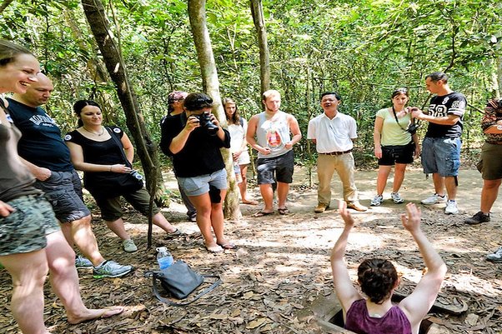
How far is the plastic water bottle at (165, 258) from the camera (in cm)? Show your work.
Endpoints: (160, 246), (167, 267)
Physical size ~ 22.6 cm
Size in the image = sqrt((167 - 160)**2 + (267 - 246)**2) = 22 px
Focal length ~ 300 px
Depth = focal length * physical size / size in the image = 300 * 22.6 / 22 = 308.2 cm
